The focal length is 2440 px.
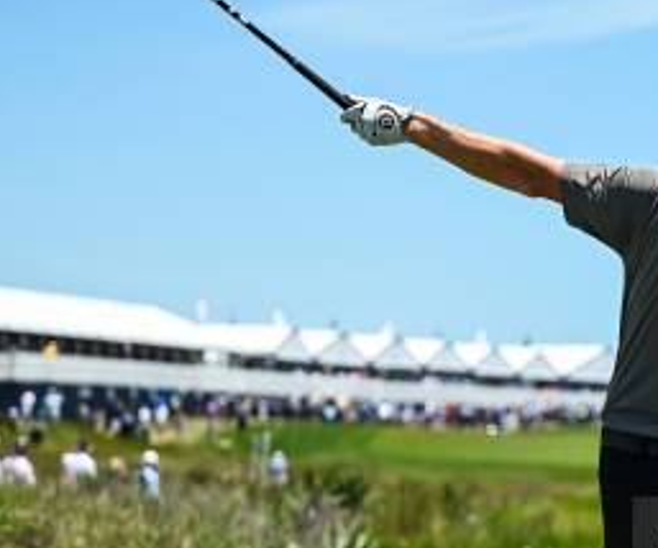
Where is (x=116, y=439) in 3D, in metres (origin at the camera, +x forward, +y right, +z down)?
(65.35, -5.66, 4.41)

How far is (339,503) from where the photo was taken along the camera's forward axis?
29496 mm

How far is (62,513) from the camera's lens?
20371mm

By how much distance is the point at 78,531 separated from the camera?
18.8 meters

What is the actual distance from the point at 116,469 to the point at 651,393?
25709 mm

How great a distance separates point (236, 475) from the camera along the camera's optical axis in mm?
36623

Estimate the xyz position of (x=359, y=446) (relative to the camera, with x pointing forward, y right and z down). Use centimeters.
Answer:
(6816, 86, 484)

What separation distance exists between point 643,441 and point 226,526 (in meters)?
16.3

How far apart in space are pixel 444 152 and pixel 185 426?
7421cm

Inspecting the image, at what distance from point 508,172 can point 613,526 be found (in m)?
0.93

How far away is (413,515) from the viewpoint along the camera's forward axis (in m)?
32.6

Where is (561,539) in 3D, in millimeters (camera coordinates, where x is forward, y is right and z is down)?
(29952, 2877, 3278)

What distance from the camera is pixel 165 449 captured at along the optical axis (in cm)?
6208

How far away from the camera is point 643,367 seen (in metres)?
6.05

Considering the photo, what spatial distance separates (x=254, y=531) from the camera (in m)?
22.2

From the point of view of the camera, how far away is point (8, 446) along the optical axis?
4743cm
